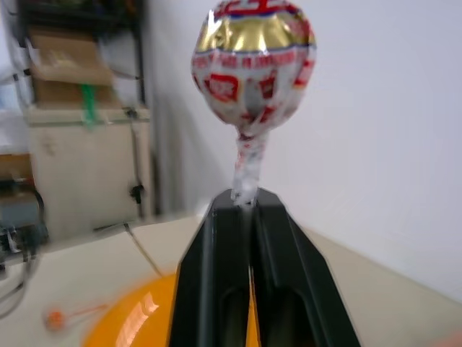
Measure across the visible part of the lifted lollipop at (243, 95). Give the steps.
Real size: about 3.0 cm
Endpoints: (192, 75), (292, 114)
Size in pixels = sqrt((292 - 192)^2 + (114 - 75)^2) = 107 px
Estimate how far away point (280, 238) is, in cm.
6.7
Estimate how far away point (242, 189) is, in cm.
8.1
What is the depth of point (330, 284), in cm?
6.1
